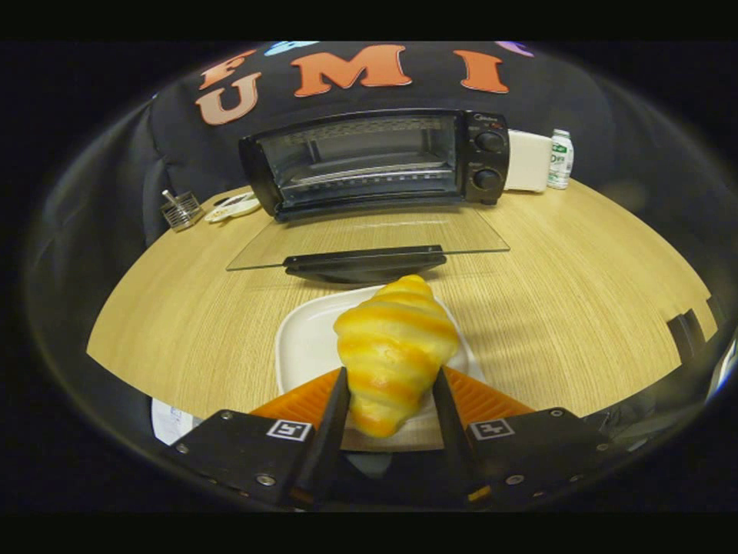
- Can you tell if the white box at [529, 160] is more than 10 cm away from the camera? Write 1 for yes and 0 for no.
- 1
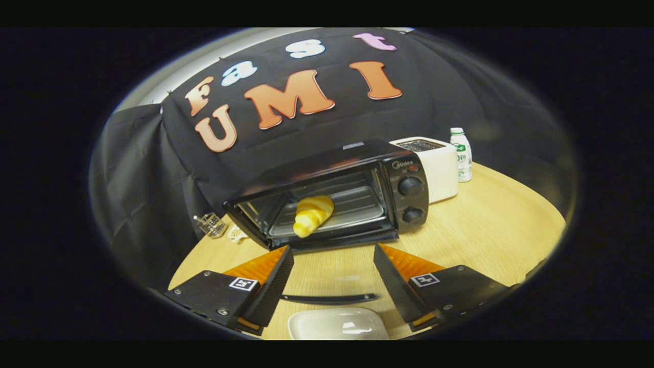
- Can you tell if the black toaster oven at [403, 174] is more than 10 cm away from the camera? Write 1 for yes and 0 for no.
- 1
